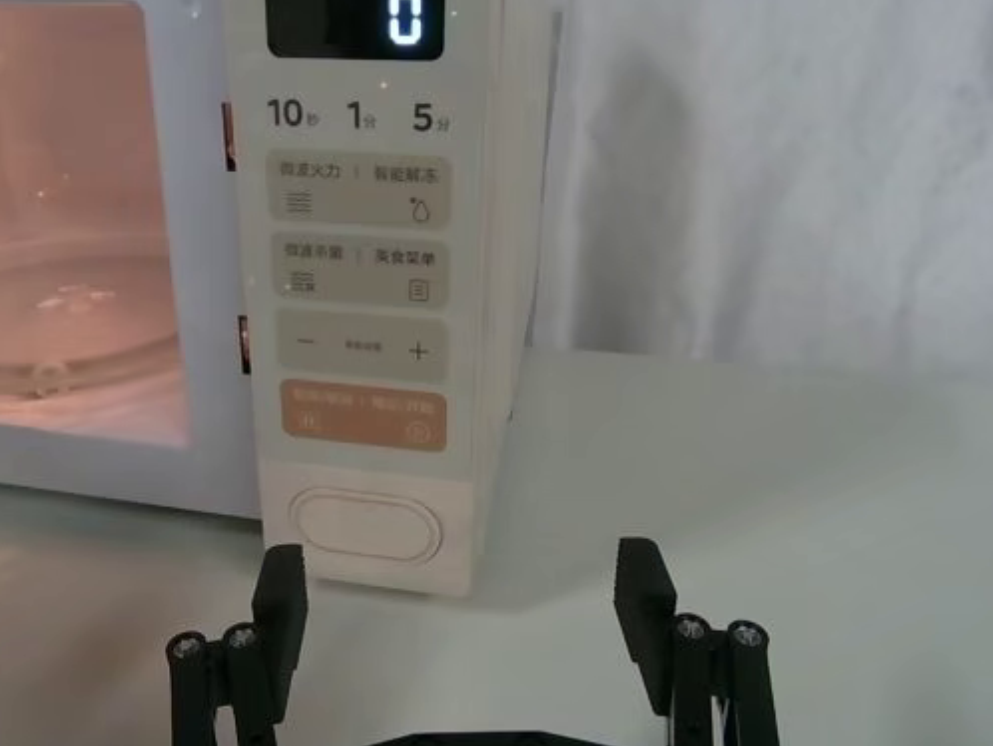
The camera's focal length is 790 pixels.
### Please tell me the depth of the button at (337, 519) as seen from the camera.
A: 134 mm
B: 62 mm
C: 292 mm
C: 292 mm

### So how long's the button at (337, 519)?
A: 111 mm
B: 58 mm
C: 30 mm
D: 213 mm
B: 58 mm

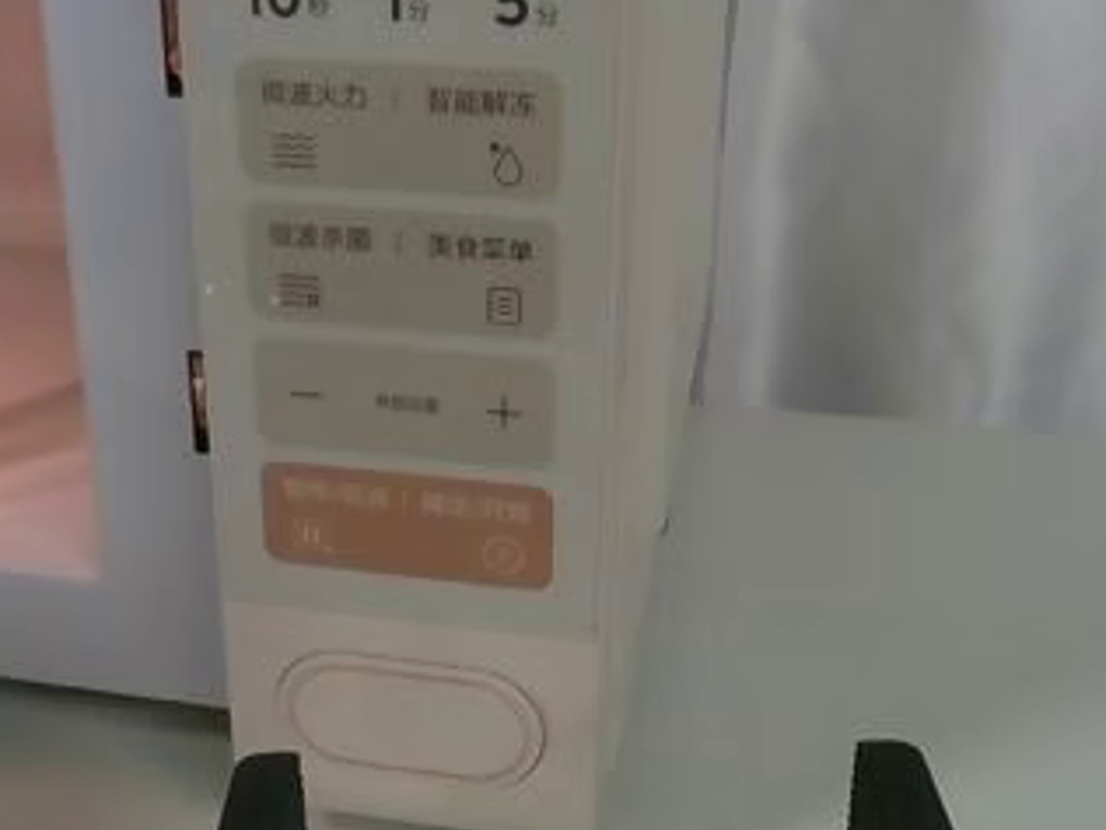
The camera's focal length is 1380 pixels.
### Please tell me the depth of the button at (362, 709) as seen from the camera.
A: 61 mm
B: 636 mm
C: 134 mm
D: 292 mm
D: 292 mm

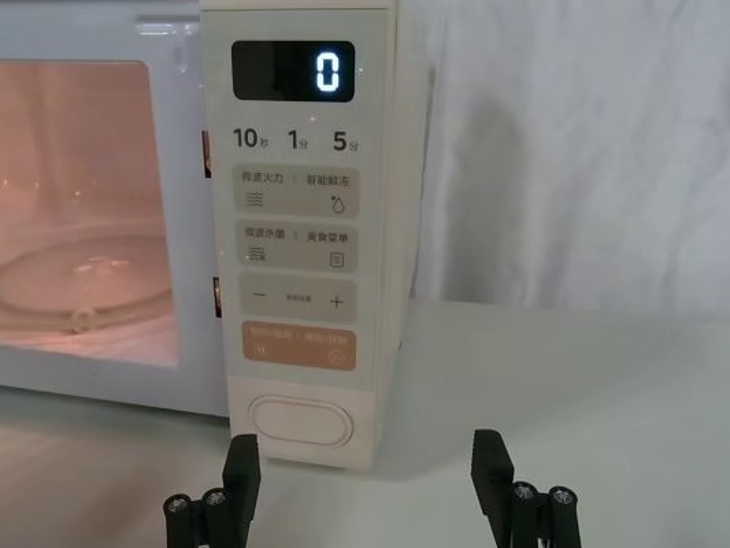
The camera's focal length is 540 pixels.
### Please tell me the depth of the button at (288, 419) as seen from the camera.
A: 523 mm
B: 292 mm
B: 292 mm

